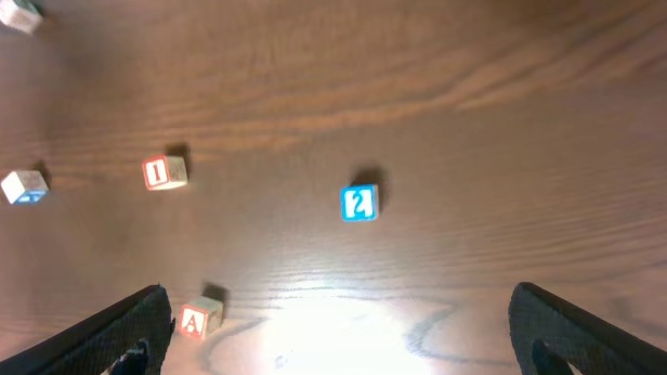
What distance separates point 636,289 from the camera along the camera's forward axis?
0.933 feet

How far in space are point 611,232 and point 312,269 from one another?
26.5 centimetres

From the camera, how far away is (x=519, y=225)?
307 millimetres

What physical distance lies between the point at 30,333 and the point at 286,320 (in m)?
0.370

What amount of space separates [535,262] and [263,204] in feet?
0.862

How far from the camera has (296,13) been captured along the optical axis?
358 mm

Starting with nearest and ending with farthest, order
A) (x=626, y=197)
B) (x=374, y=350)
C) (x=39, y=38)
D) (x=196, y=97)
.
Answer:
(x=626, y=197) < (x=374, y=350) < (x=196, y=97) < (x=39, y=38)

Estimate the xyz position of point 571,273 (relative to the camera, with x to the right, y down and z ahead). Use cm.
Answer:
(20.2, 7.3, 29.7)

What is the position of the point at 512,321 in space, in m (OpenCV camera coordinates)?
(0.049, 0.036, 0.095)

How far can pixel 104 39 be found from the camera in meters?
0.424

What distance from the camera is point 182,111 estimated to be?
396 mm

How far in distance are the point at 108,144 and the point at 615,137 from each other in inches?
20.70

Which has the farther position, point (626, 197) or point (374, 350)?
point (374, 350)

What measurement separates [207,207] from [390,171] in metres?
0.205

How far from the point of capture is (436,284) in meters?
0.326

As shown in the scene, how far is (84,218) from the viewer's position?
43.7 centimetres

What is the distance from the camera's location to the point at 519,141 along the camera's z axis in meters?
0.305

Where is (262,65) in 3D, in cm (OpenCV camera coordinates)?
(-7.5, -12.9, 36.9)

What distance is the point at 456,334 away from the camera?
1.059 feet

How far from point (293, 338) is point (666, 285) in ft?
1.079

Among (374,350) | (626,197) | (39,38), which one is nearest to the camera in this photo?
(626,197)

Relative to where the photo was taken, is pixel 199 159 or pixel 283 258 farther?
pixel 199 159
